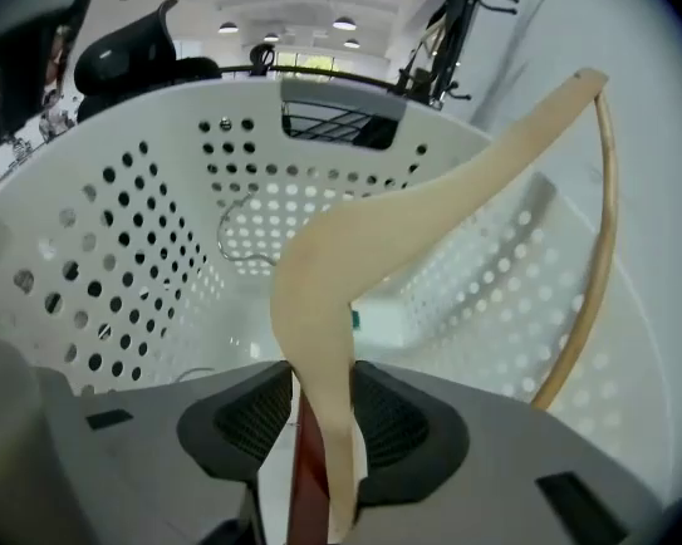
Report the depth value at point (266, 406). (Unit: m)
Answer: About 0.079 m from the camera.
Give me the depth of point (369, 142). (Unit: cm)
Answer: Depth: 53.3 cm.
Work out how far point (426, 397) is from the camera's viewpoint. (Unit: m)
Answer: Approximately 0.068 m.
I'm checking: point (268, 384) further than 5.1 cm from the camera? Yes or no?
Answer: Yes.
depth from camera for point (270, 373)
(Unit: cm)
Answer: The camera is 8.8 cm from point (270, 373).
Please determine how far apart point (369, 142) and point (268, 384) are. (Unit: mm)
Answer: It comes to 662 mm.
